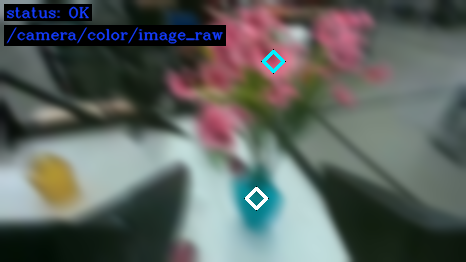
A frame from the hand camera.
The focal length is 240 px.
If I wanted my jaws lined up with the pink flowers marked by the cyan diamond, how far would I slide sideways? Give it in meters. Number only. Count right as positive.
0.026
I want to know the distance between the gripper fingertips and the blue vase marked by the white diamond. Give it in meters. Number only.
0.315
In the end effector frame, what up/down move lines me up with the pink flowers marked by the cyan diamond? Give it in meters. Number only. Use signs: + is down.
-0.040
